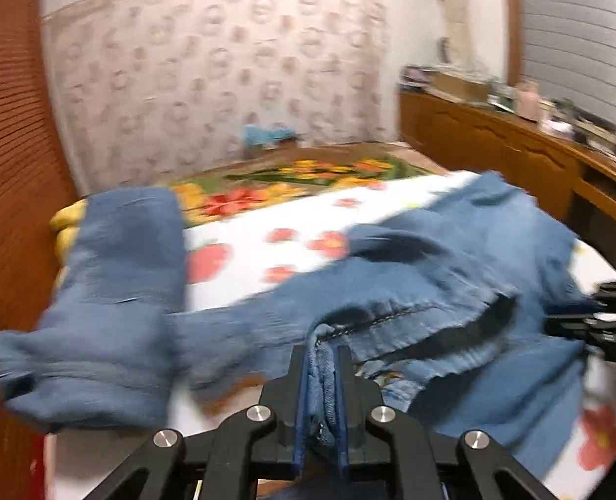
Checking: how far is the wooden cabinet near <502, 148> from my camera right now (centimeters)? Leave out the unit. 131.3
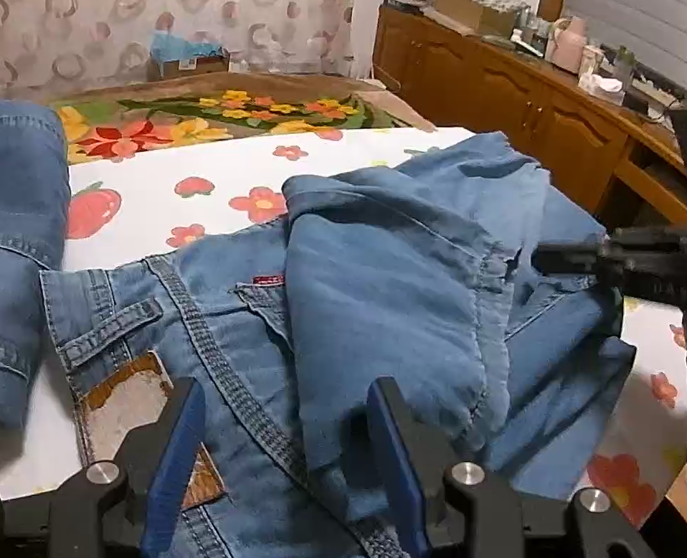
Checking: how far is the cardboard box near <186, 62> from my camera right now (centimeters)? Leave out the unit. 160.9
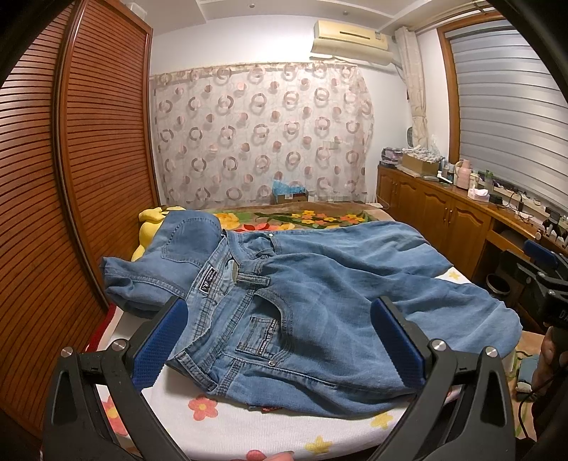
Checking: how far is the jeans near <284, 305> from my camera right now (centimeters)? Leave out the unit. 28.0
